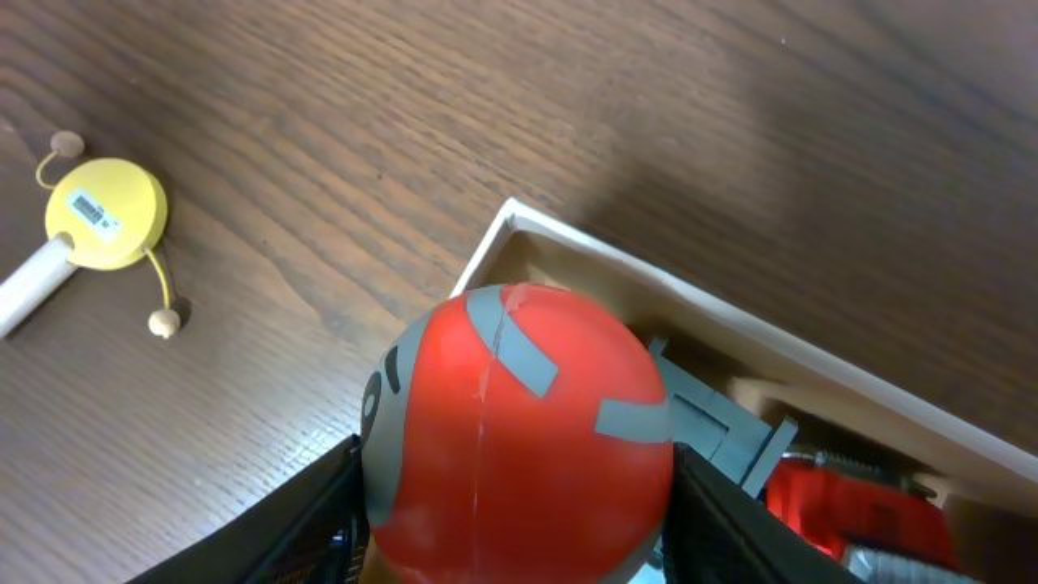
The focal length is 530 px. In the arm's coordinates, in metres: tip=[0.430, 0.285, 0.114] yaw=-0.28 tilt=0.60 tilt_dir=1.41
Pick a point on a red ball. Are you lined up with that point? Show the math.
Red ball: pixel (516, 456)
Where the gripper would land if lowered straight down: (513, 483)
Error right in the image ≈ 0.002 m
Error up in the image ≈ 0.008 m
Image right, in the arm's axes = (cos(yaw), sin(yaw)) = (cos(-0.28), sin(-0.28)) = (0.961, -0.276)
Image up, in the arm's axes = (-sin(yaw), cos(yaw)) = (0.276, 0.961)
Move = error right × image right + error up × image up = 0.002 × (0.961, -0.276) + 0.008 × (0.276, 0.961) = (0.004, 0.007) m
Goal = tip + move = (0.430, 0.285) + (0.004, 0.007) = (0.434, 0.292) m
Distance to move = √(0.004² + 0.007²) = 0.008 m
Lined up (within 0.02 m)? 0.008 < 0.02, so yes
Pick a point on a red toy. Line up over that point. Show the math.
Red toy: pixel (840, 510)
Where the gripper would land if lowered straight down: (513, 483)
Error right in the image ≈ 0.094 m
Error up in the image ≈ -0.020 m
Image right, in the arm's axes = (cos(yaw), sin(yaw)) = (cos(-0.28), sin(-0.28)) = (0.961, -0.276)
Image up, in the arm's axes = (-sin(yaw), cos(yaw)) = (0.276, 0.961)
Move = error right × image right + error up × image up = 0.094 × (0.961, -0.276) + (-0.020) × (0.276, 0.961) = (0.085, -0.045) m
Goal = tip + move = (0.430, 0.285) + (0.085, -0.045) = (0.515, 0.240) m
Distance to move = √(0.085² + (-0.045)²) = 0.096 m
Already lined up (within 0.02 m)? 0.096 ≥ 0.02, so no
